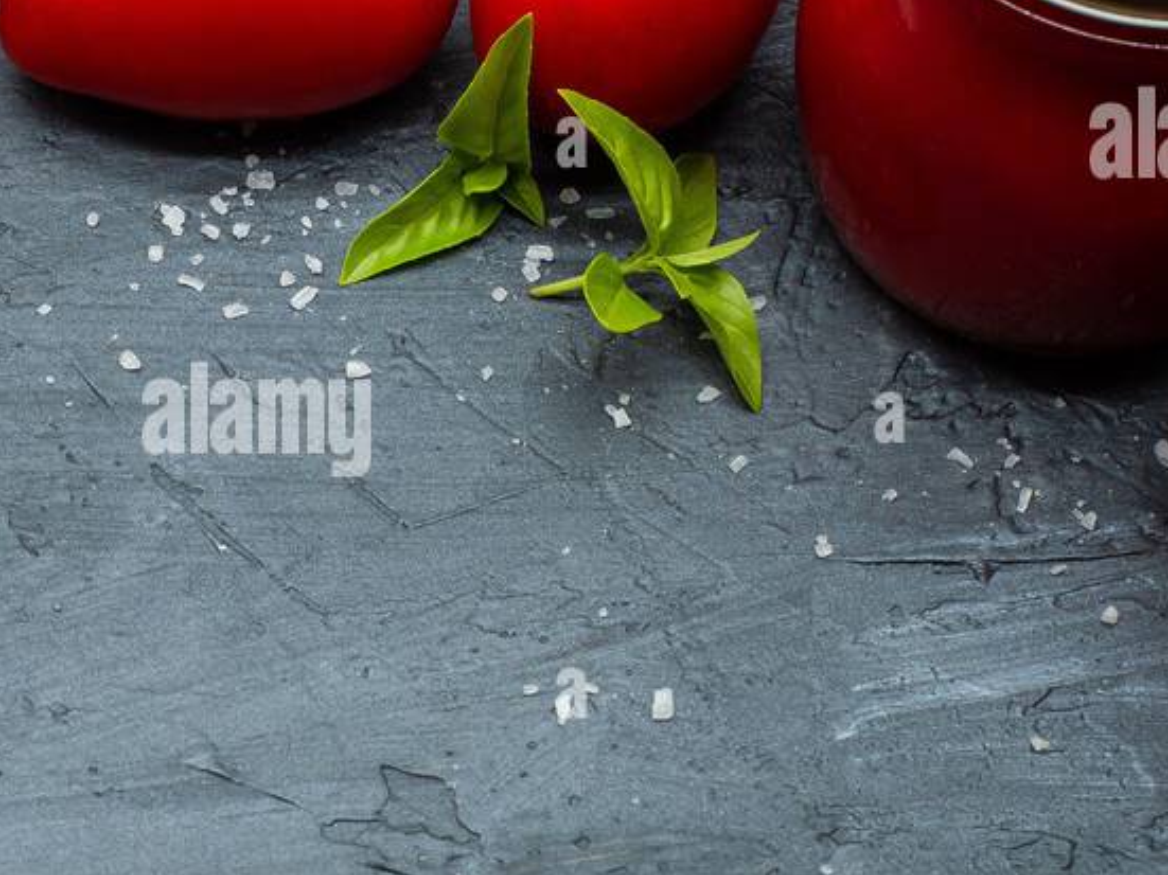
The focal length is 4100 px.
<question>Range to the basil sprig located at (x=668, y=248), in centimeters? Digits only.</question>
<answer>61.6</answer>
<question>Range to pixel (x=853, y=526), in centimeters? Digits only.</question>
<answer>60.7</answer>
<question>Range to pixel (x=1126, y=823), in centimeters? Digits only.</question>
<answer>58.1</answer>
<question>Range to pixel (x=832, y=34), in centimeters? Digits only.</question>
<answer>60.3</answer>
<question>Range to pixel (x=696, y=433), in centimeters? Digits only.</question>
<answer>61.6</answer>
